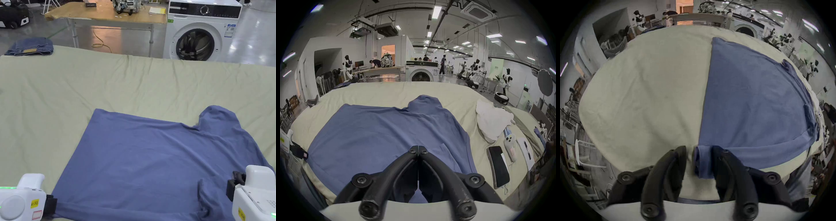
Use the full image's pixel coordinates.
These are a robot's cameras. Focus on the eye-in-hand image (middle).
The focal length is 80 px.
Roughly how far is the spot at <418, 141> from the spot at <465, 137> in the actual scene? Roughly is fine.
7 inches
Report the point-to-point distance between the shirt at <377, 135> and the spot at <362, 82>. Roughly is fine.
42 inches
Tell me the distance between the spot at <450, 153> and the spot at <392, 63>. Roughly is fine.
62 inches
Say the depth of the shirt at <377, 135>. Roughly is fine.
11 inches
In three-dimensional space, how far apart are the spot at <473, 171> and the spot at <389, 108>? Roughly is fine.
17 inches
